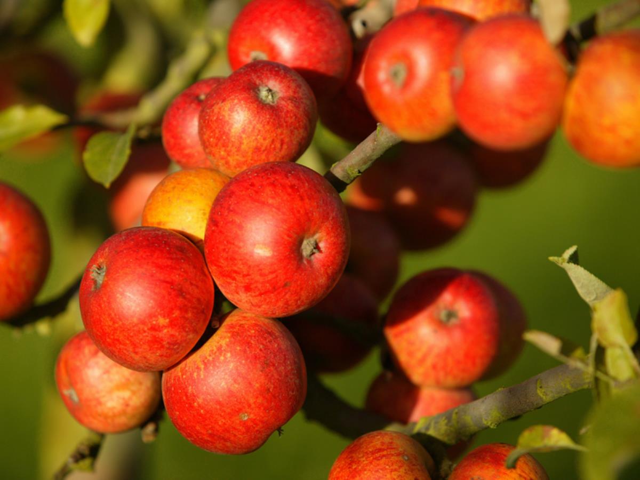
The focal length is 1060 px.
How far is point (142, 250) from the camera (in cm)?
45.5
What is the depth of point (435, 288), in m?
0.561
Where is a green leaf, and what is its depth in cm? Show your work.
Pixel: (541, 442)
Edge pixels: (509, 454), (569, 436)
Span in the image = sqrt((569 - 509)^2 + (454 - 436)^2) = 63 px
True span: about 2.4 cm
Depth = focal length * true span / span in the image = 1060 * 2.4 / 63 = 40.4 cm
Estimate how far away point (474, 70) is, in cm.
40.0
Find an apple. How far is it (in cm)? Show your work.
Pixel: (277, 239)
Edge pixels: (262, 314), (292, 163)
Span in the image = sqrt((292 - 262)^2 + (314 - 163)^2) = 154 px
True span: about 6.5 cm
Depth = focal length * true span / span in the image = 1060 * 6.5 / 154 = 44.7 cm
